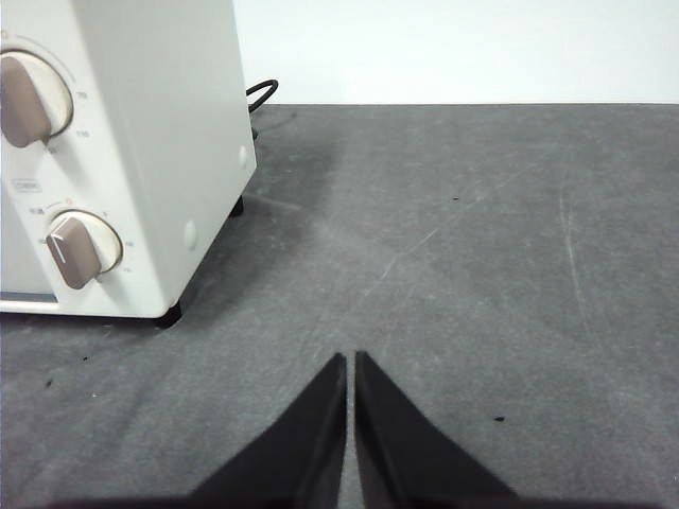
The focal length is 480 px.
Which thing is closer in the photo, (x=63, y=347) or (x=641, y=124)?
(x=63, y=347)

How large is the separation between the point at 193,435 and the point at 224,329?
0.077 meters

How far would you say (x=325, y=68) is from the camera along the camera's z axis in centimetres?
66.3

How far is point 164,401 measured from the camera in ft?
0.848

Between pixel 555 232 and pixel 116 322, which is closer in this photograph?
pixel 116 322

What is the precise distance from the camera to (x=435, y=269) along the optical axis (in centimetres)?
35.3

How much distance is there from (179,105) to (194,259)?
0.093 m

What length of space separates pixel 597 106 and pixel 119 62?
2.075 ft

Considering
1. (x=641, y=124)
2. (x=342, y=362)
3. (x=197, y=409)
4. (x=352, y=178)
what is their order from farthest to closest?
(x=641, y=124) → (x=352, y=178) → (x=197, y=409) → (x=342, y=362)

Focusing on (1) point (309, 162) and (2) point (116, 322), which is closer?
(2) point (116, 322)

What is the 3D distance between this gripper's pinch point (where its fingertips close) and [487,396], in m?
0.159

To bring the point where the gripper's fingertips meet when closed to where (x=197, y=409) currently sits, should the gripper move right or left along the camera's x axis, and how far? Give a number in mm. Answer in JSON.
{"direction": "left", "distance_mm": 80}

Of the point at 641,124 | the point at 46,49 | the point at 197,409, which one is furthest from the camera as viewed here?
the point at 641,124

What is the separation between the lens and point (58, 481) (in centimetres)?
22.1

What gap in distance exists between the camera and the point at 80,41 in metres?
0.190

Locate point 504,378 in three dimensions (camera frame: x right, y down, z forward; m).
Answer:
(0.087, 0.070, 0.266)

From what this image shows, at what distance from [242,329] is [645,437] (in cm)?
22.7

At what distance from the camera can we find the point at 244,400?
258 millimetres

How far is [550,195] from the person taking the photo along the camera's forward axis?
0.444 meters

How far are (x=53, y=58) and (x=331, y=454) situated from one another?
0.195 metres

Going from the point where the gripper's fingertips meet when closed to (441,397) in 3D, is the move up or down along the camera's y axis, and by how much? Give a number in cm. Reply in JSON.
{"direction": "down", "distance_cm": 4.8}

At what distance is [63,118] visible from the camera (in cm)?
20.8

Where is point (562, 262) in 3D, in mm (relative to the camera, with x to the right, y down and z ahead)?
(159, 7, 356)

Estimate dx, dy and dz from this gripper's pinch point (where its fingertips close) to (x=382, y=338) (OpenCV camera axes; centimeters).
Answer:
(2.0, 2.3, 17.1)

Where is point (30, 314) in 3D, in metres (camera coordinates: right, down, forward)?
(-0.211, 0.041, 0.318)

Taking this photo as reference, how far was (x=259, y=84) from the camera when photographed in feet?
2.059

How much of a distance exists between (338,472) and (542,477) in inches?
6.02
